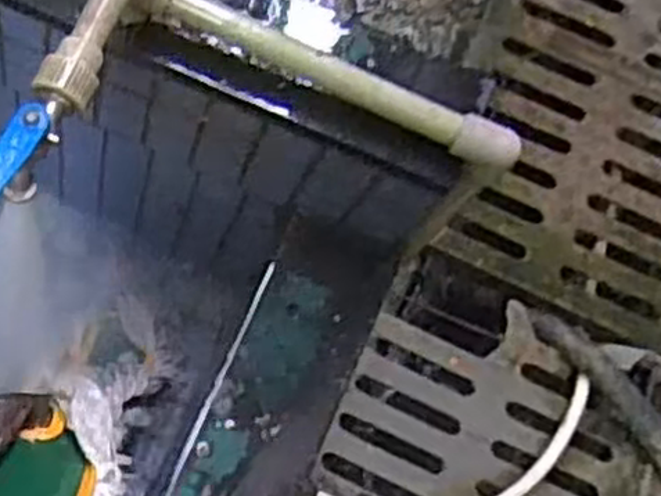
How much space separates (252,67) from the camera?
81.3 cm

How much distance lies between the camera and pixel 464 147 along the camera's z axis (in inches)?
32.19

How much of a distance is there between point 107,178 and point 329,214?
0.885 ft

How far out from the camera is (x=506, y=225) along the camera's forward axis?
135.1 cm

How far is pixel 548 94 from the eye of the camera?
1.463 meters

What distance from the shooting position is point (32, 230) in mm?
1167

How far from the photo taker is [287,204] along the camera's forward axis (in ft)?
3.116

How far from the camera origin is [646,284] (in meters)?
1.420

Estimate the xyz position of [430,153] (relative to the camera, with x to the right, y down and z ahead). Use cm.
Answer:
(6.7, -7.3, 82.8)

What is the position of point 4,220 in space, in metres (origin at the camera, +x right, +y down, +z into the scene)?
(-0.399, -0.036, 1.159)

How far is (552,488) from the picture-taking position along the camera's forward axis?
1.284 metres

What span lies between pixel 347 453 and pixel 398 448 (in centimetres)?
6.4

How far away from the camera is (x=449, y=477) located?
49.75 inches

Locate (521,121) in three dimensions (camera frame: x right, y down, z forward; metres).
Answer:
(0.228, -0.163, 1.432)
